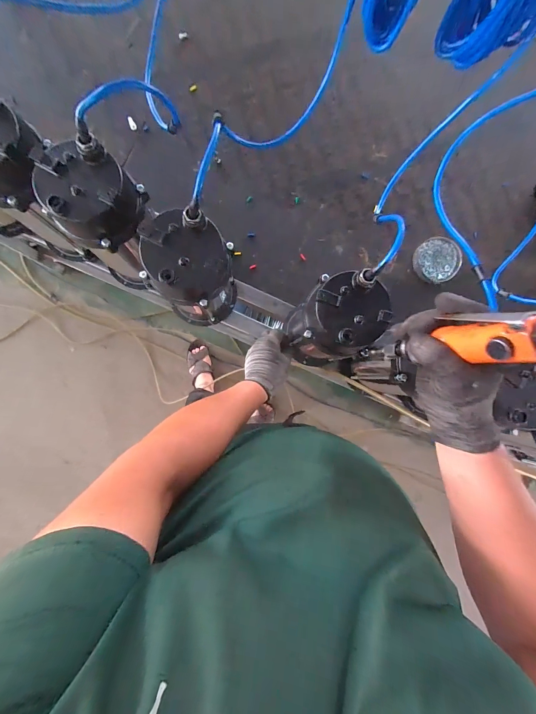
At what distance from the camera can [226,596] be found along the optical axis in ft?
0.59

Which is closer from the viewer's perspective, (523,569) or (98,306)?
(523,569)

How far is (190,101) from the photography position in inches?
25.46

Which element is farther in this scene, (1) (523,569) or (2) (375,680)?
(1) (523,569)

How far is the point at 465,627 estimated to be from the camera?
22.9cm

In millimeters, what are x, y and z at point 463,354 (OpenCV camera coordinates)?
(181, -2, 269)

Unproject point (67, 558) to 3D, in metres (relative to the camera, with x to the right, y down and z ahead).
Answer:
(-0.140, 0.140, 0.202)

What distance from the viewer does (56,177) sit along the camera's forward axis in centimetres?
37.3

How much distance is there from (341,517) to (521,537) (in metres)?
0.19

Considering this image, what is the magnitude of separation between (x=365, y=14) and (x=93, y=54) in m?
0.60

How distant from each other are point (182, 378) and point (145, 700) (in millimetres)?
1239

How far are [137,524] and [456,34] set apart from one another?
0.65m

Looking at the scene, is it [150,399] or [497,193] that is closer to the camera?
[497,193]

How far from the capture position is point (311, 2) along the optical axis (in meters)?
0.63

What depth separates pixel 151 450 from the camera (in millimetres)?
303

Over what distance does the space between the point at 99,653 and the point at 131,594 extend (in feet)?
0.14

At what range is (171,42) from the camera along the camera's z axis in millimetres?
640

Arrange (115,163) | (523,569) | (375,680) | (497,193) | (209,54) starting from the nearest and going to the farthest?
(375,680) → (523,569) → (115,163) → (209,54) → (497,193)

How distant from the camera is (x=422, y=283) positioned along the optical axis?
71.1 cm

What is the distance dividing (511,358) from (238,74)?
809mm

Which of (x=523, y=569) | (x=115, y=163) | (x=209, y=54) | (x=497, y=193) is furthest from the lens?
(x=497, y=193)

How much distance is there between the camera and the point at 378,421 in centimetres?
152.0

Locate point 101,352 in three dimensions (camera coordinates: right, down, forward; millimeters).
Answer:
(-741, -19, 1296)
